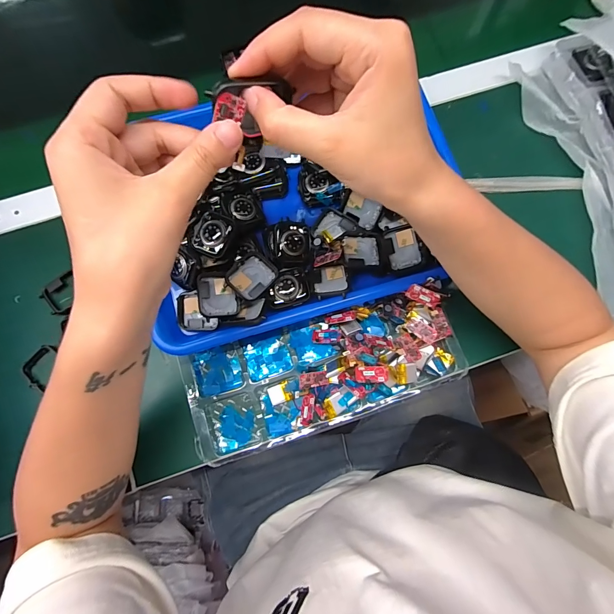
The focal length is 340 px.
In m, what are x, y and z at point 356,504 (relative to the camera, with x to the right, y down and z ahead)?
(0.048, 0.192, 0.334)

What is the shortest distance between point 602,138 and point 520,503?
0.37 metres

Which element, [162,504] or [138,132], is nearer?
[138,132]

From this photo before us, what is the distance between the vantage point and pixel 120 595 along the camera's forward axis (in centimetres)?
21.3

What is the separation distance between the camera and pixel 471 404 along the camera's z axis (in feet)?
1.73

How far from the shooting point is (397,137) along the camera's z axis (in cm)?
17.6

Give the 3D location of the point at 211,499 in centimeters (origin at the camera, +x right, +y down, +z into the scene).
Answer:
(-13.7, 27.6, 49.4)

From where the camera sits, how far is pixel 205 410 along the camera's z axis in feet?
1.07

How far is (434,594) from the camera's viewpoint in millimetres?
224

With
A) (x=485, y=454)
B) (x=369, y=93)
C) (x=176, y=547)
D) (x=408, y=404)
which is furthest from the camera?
(x=176, y=547)

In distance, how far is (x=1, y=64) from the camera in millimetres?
1209

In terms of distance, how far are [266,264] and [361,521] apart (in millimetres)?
247

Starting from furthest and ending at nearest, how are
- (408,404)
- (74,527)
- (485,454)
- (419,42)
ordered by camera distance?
1. (419,42)
2. (408,404)
3. (485,454)
4. (74,527)

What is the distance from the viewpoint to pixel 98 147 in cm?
15.7

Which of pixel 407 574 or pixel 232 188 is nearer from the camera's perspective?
pixel 407 574

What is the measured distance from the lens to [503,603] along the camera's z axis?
0.651ft

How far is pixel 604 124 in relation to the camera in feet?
1.16

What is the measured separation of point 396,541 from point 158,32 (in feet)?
3.81

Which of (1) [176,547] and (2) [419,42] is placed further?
(2) [419,42]

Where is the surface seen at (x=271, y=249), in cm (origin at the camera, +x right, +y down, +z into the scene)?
(-3.5, -5.6, 33.7)

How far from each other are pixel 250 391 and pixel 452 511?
195 mm

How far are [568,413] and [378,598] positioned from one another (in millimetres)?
183

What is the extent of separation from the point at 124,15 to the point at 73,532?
3.682 feet
